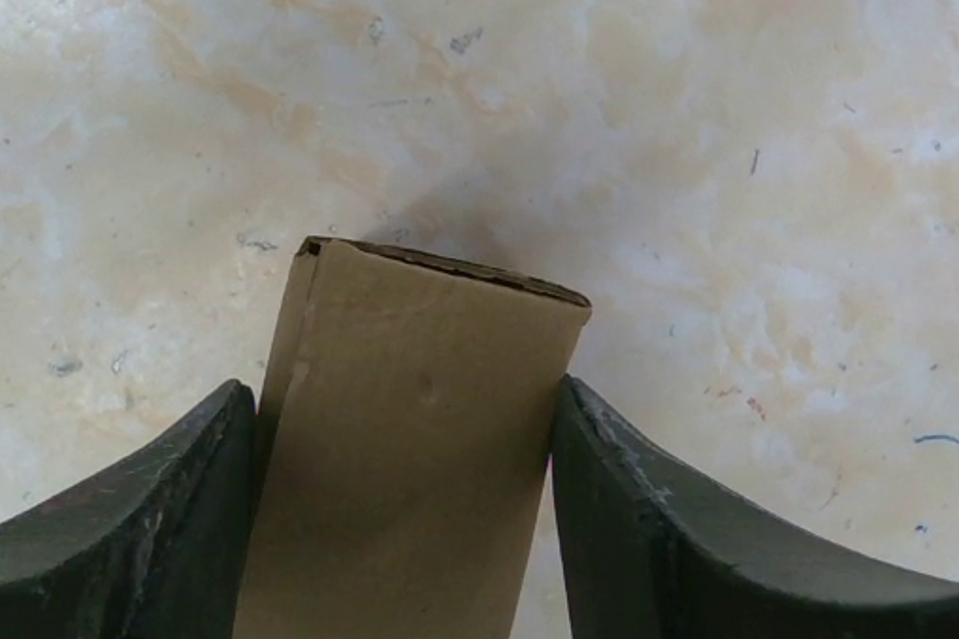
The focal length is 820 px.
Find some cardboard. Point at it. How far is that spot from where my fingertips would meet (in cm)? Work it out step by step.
Where the fingertips would meet: at (408, 398), depth ≈ 14.9 cm
Cardboard: at (421, 351), depth ≈ 13.5 cm
Forward = object depth − fingertip depth = 13.5 − 14.9 = -1.4 cm
Right of the fingertips ≈ 0.2 cm
Down from the fingertips ≈ -1.0 cm
Distance = √(forward² + right² + down²) = √((-1.4)² + 0.2² + (-1.0)²) = 1.7 cm
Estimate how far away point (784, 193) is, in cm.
23.8
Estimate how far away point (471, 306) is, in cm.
13.6
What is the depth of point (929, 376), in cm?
24.4
